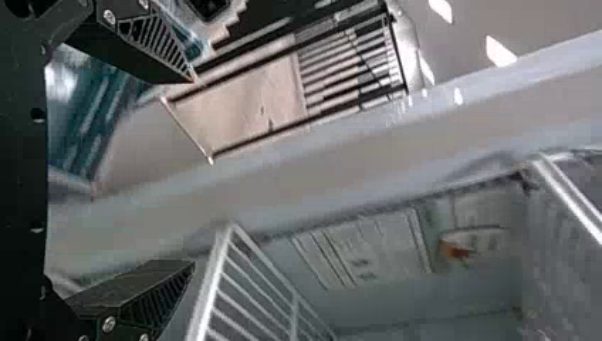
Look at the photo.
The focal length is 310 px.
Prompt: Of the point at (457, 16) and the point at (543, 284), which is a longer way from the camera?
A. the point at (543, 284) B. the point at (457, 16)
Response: B

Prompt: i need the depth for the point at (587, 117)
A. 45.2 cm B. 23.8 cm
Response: B

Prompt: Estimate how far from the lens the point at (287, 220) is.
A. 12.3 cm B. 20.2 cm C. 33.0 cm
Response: C

